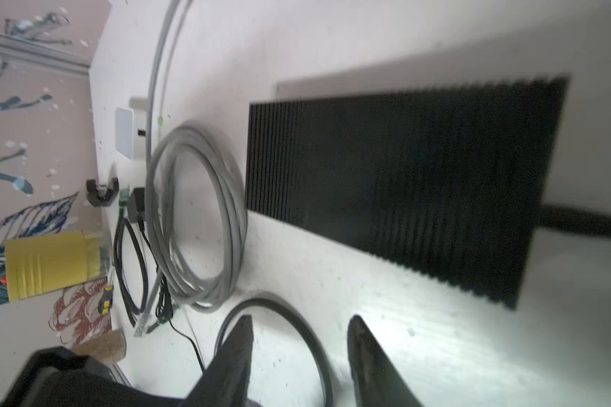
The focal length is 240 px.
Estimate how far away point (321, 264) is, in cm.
15.5
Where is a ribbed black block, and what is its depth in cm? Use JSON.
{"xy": [411, 176], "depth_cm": 9.1}
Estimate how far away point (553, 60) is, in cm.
8.3
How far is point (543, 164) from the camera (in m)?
0.07
